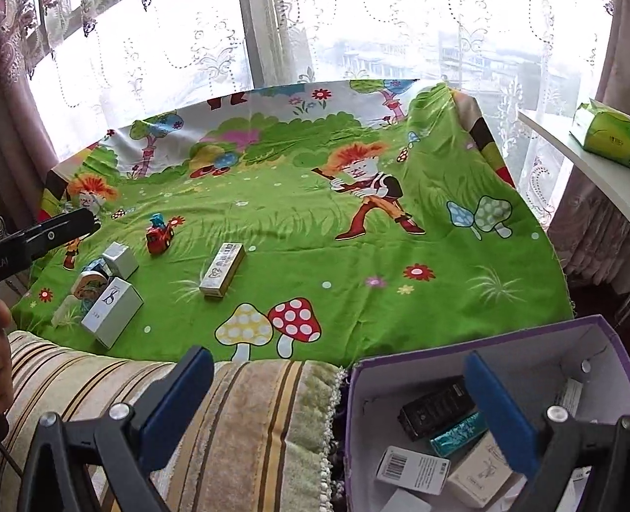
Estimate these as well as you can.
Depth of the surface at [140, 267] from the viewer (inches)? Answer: Roughly 16.1 in.
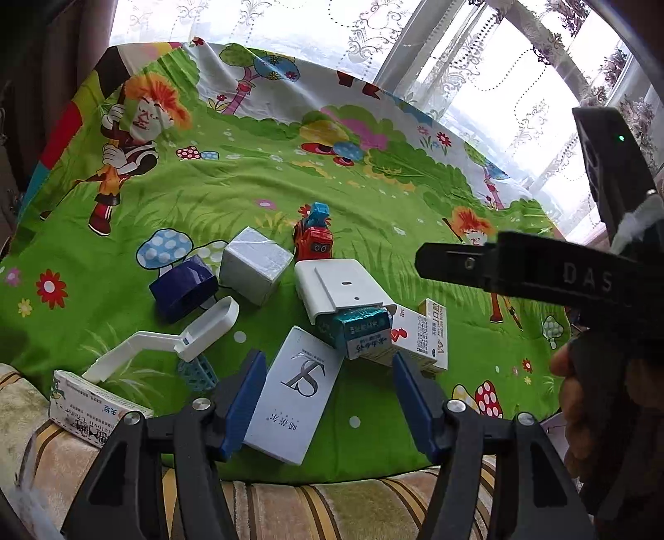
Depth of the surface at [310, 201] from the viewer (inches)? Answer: Roughly 12.0 in.
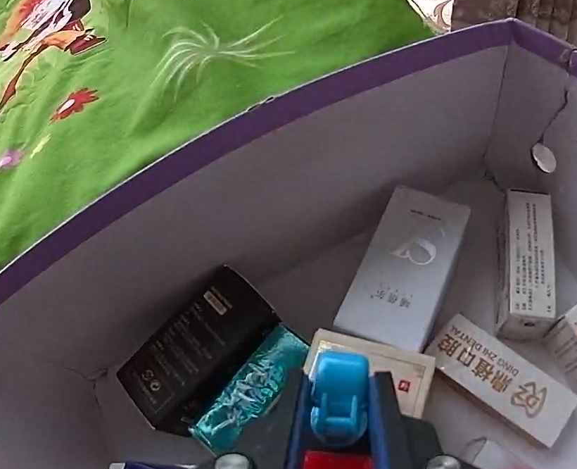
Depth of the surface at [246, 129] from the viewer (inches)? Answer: Roughly 6.4 in.
